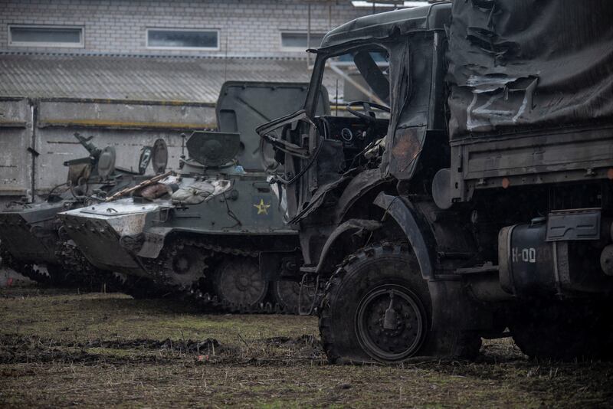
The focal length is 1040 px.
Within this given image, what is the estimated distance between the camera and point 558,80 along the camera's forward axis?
629 centimetres

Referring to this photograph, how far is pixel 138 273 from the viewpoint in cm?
1444

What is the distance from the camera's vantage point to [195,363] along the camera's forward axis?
788 cm

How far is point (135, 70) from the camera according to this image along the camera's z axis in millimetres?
28703

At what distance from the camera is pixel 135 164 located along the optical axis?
78.0ft

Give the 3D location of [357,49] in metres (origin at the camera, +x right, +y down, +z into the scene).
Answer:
(0.39, -1.19, 8.00)

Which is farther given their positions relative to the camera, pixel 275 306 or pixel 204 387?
pixel 275 306

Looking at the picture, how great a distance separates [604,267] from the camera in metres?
6.00

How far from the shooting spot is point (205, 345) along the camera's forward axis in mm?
9195

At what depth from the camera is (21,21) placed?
30.0 metres

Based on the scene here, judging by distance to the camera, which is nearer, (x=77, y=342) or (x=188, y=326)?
(x=77, y=342)

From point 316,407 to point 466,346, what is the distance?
5.76 ft

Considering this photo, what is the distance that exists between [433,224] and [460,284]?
1.51ft

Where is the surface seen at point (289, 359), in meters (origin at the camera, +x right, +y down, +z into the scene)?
(-0.13, 1.18, 7.96)

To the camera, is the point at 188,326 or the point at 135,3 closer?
the point at 188,326

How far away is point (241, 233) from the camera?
13977mm

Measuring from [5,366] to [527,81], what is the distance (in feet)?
14.1

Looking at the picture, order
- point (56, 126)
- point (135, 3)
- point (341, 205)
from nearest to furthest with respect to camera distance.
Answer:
point (341, 205) → point (56, 126) → point (135, 3)

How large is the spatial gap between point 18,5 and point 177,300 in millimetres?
17239

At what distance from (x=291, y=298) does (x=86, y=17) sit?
18.6 metres

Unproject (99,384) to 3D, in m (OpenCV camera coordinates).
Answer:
(-1.33, 1.15, 6.70)

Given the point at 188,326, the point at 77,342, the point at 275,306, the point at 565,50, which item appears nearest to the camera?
the point at 565,50

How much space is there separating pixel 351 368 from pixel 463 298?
0.93 meters
